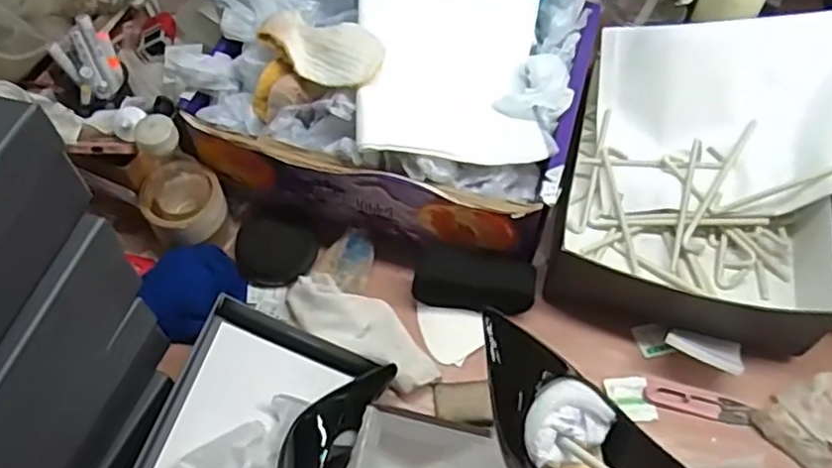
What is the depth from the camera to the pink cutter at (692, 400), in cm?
64.2
